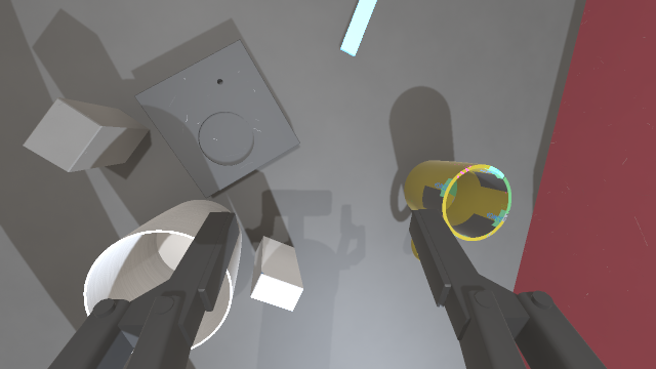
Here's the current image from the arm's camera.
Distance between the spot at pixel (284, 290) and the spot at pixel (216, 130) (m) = 0.163 meters
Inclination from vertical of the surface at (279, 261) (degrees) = 0 deg
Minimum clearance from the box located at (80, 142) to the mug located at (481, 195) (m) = 0.283 meters
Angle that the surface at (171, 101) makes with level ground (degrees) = 0 deg
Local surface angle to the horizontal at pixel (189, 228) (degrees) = 90 deg
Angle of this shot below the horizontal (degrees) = 76 deg
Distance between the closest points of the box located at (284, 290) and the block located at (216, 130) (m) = 0.070 meters
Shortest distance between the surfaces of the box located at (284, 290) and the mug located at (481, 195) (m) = 0.130 meters
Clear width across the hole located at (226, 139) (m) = 0.052 meters
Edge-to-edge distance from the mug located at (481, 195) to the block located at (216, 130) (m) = 0.137 meters
